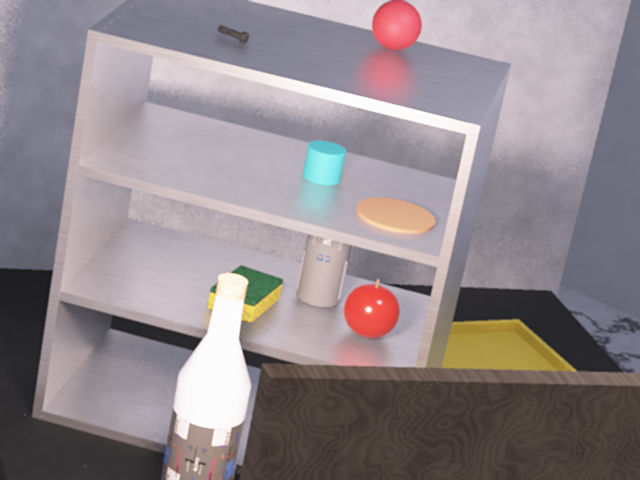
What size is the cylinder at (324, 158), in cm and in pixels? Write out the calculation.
True size ≈ 5.0 cm
Opposite edges: (320, 183), (328, 142)
Size in pixels = √((328 - 320)² + (183 - 142)²) = 42 px
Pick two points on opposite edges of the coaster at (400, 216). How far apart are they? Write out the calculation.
True size ≈ 8.9 cm
Opposite edges: (356, 207), (434, 223)
Size in pixels = √((434 - 356)² + (223 - 207)²) = 80 px
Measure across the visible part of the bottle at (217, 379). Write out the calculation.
True size ≈ 7.4 cm
Opposite edges: (179, 373), (250, 386)
Size in pixels = √((250 - 179)² + (386 - 373)²) = 72 px
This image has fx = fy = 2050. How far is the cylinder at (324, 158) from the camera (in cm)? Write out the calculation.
Depth = focal length × true size / size in pixels = 2050 × 5.0 / 42 = 244.0 cm
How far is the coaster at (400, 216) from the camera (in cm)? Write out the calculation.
Depth = focal length × true size / size in pixels = 2050 × 8.9 / 80 = 228.1 cm
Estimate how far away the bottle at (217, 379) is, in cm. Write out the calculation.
Depth = focal length × true size / size in pixels = 2050 × 7.4 / 72 = 210.7 cm
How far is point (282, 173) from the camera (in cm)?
233.4
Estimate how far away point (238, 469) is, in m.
2.330
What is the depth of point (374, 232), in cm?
222.0
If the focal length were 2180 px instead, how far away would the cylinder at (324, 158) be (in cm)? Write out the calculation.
Depth = focal length × true size / size in pixels = 2180 × 5.0 / 42 = 259.5 cm
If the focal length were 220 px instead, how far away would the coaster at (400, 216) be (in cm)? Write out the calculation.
Depth = focal length × true size / size in pixels = 220 × 8.9 / 80 = 24.5 cm
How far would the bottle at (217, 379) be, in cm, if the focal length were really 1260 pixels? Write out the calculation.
Depth = focal length × true size / size in pixels = 1260 × 7.4 / 72 = 129.5 cm
